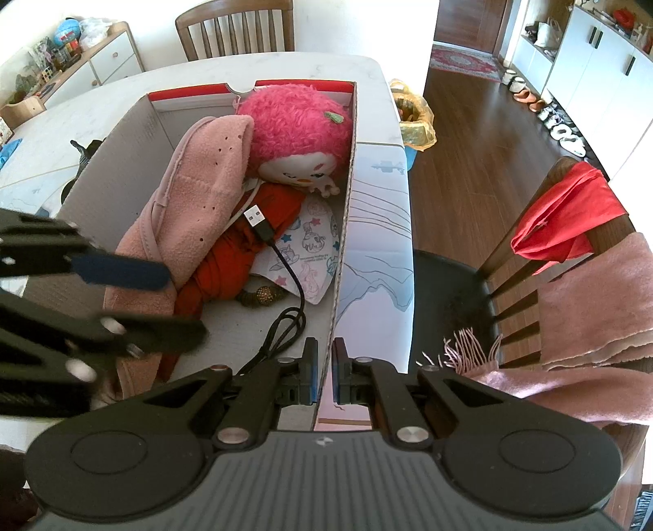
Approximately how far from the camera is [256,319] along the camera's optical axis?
0.242m

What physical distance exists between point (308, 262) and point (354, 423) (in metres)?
0.130

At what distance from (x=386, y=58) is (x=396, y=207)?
1147 mm

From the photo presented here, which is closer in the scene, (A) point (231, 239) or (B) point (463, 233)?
(A) point (231, 239)

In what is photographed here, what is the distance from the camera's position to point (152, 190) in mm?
285

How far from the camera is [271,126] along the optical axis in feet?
0.607

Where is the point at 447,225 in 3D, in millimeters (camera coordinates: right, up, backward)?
(514, 197, -1179)

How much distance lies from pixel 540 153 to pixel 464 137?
563mm

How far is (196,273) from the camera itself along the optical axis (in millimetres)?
204

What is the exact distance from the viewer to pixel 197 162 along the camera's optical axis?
0.190m

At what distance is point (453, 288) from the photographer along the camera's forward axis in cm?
58.8

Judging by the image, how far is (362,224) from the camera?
0.920ft

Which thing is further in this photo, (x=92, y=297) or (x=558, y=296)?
(x=558, y=296)

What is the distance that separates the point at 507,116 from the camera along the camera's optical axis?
160.3 cm

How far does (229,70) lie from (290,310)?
1.565 ft

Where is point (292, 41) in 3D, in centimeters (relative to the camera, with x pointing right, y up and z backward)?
(-11.7, 87.3, -89.8)

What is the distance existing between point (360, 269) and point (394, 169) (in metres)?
0.133

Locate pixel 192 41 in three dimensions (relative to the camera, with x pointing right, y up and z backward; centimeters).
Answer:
(-52.1, 91.7, -86.0)

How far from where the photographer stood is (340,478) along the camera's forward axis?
0.143ft

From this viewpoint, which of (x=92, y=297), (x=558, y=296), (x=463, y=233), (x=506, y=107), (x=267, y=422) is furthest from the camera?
(x=506, y=107)

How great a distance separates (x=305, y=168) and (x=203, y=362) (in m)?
0.171

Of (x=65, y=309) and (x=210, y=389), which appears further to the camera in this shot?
(x=65, y=309)

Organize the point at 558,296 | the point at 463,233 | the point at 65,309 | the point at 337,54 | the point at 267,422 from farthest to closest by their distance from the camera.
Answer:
the point at 463,233, the point at 337,54, the point at 558,296, the point at 65,309, the point at 267,422
